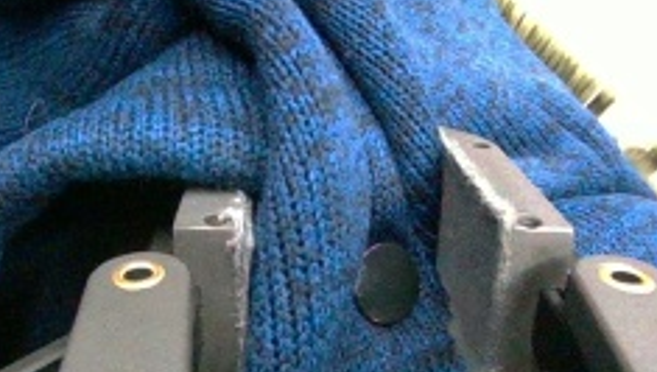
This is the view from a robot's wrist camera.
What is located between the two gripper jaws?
Knitted fabric with a button.

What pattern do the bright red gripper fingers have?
The gripper fingers are grey, not red.

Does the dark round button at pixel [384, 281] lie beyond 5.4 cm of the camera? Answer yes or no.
yes

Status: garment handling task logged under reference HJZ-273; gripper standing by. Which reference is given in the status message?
HJZ-273

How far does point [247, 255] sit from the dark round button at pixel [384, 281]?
about 2.5 cm

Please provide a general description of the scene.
A blue and dark knitted garment lies in folds, with a dark round button visible on it. Two grey gripper jaws stand on either side of a section of the fabric. A bright, pale area is visible in the upper right corner.

